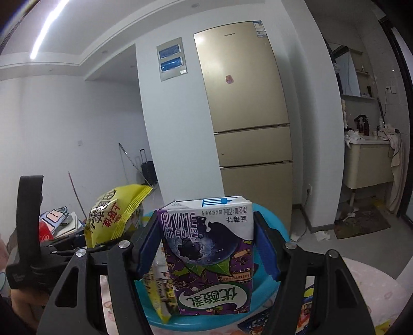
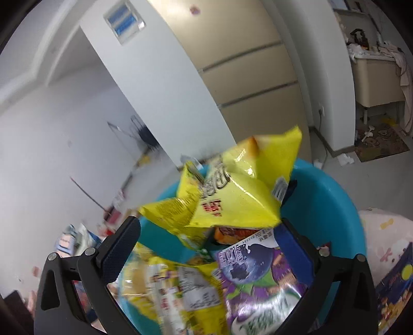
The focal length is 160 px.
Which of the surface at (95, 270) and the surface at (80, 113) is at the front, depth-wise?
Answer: the surface at (95, 270)
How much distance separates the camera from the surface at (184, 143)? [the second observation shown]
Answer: 175.2 centimeters
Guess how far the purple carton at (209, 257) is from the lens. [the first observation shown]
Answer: 9.9 centimeters
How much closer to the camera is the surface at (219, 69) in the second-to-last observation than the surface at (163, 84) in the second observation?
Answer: 39.5 centimeters
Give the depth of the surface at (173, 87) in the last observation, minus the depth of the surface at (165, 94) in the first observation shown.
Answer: -24.7 centimeters
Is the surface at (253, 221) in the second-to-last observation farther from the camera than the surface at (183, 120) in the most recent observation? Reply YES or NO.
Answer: NO
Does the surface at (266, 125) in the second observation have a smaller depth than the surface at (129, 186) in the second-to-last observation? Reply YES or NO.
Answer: NO
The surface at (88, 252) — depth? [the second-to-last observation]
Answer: 6.4 centimeters
